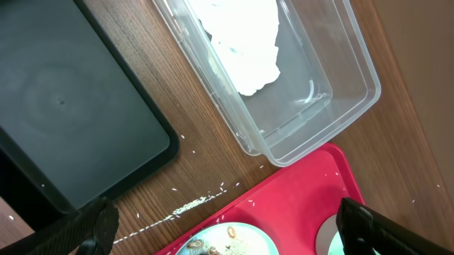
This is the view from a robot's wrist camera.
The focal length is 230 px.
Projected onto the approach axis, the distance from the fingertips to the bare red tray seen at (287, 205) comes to 22.1 centimetres.
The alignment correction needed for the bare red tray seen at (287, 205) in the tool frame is 10.3 centimetres right and 21.7 centimetres down.
